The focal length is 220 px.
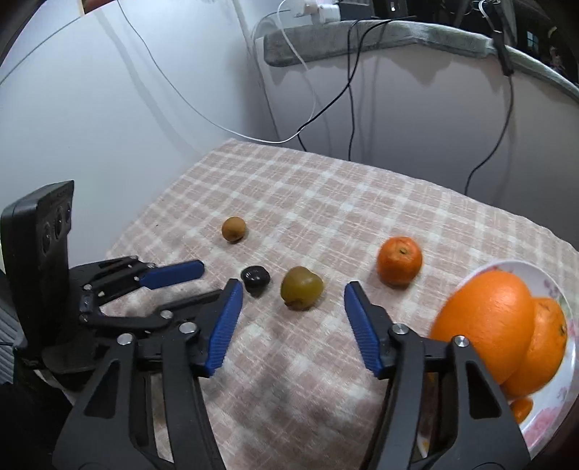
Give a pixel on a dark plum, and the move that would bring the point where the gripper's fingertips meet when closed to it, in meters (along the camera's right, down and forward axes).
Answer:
[256,279], offset (-0.031, 0.007, 0.052)

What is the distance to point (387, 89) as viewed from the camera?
0.302 m

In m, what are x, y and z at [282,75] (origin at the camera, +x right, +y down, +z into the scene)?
(-0.020, -0.329, 0.399)

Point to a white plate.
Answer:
(564,390)

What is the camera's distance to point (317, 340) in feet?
0.503

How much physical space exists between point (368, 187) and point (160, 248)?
27.2cm

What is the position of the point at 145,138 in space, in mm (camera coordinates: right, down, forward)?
(-248, -152, 296)

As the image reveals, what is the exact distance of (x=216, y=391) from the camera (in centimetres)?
13.4

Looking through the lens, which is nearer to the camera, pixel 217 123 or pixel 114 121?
pixel 114 121

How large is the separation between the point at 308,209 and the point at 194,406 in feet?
0.715

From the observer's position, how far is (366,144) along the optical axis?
16.42 inches

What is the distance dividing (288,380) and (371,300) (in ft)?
0.294

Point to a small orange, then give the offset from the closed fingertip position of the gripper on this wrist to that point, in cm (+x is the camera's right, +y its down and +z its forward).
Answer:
(399, 265), offset (7.8, -0.9, 2.0)

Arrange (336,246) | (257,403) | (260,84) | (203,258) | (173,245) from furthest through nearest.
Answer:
(260,84), (173,245), (203,258), (336,246), (257,403)

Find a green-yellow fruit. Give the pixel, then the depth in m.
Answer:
(301, 288), 0.160 m

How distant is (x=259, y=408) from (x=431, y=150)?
443 millimetres

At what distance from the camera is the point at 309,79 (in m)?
0.373

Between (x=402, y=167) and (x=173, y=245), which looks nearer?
(x=173, y=245)

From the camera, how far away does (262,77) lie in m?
0.427

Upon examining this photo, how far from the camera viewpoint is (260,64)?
39.8 cm

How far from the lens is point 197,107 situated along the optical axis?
35.3 cm

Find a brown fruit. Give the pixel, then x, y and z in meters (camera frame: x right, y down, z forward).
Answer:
(233, 228), at (-0.060, 0.001, 0.227)
